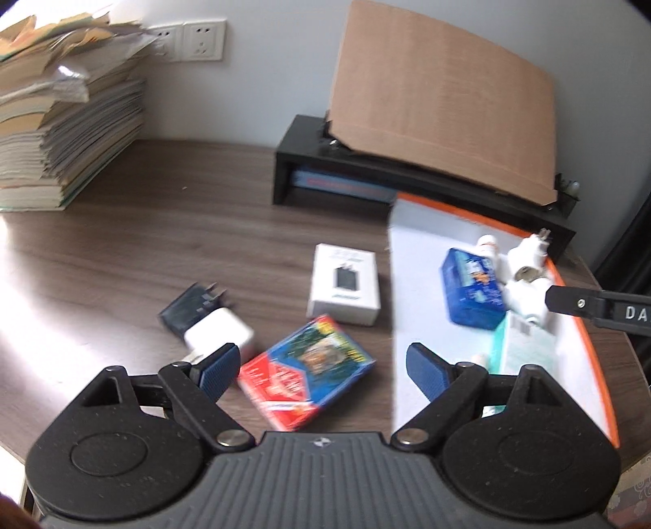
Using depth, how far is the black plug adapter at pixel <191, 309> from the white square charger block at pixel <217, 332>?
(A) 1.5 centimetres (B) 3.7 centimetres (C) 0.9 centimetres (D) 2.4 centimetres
(B) 3.7 centimetres

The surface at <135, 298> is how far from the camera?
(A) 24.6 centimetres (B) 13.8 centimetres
(A) 24.6 centimetres

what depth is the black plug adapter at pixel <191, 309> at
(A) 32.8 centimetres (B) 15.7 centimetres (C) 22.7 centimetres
(C) 22.7 centimetres

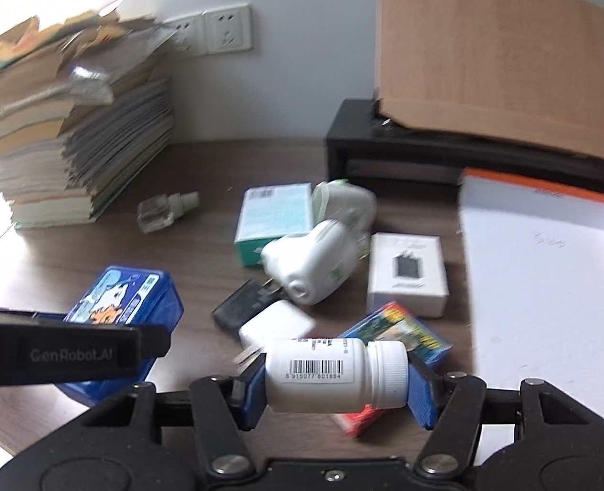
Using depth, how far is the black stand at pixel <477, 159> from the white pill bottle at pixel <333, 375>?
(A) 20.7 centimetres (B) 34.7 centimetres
(B) 34.7 centimetres

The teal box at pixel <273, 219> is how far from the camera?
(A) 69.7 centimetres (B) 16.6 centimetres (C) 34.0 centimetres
(C) 34.0 centimetres

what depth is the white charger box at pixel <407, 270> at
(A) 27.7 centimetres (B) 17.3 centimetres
(A) 27.7 centimetres

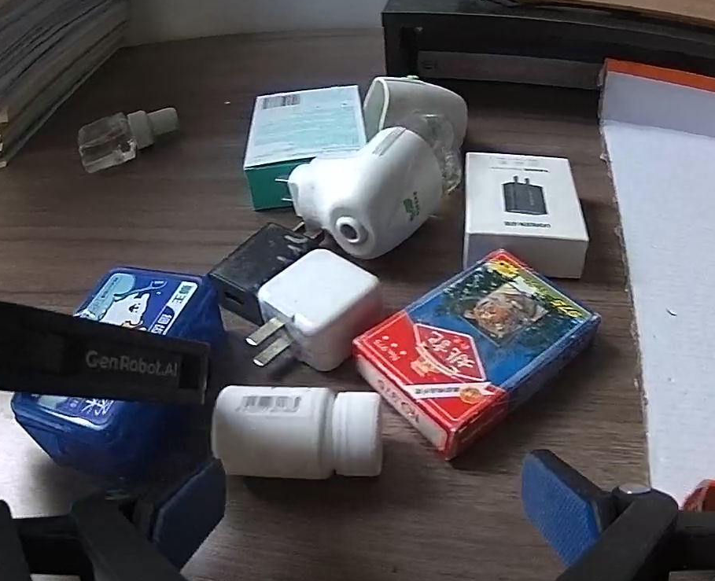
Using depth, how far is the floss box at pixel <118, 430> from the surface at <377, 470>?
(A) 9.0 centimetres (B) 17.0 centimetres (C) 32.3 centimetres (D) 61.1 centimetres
(A) 9.0 centimetres

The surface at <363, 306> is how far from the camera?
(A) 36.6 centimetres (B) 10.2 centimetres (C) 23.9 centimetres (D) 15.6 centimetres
(C) 23.9 centimetres

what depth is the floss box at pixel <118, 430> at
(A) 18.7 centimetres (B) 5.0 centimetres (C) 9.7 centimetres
(A) 18.7 centimetres

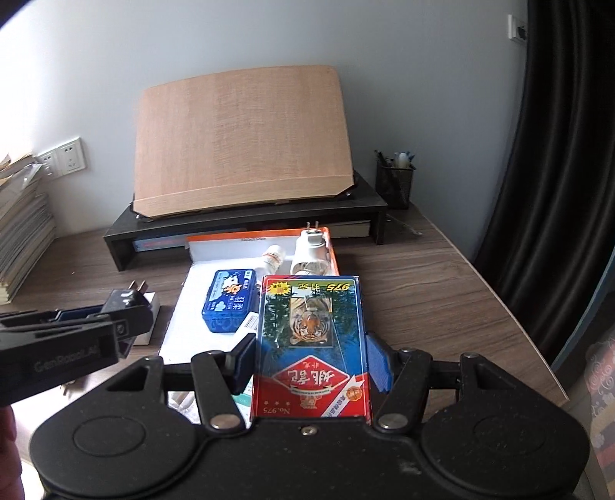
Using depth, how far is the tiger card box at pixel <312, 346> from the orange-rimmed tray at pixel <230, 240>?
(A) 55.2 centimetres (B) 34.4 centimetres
(B) 34.4 centimetres

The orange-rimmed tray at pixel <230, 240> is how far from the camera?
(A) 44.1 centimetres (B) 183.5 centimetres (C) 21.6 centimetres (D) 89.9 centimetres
(A) 44.1 centimetres

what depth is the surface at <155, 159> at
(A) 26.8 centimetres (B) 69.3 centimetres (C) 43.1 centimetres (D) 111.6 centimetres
(C) 43.1 centimetres

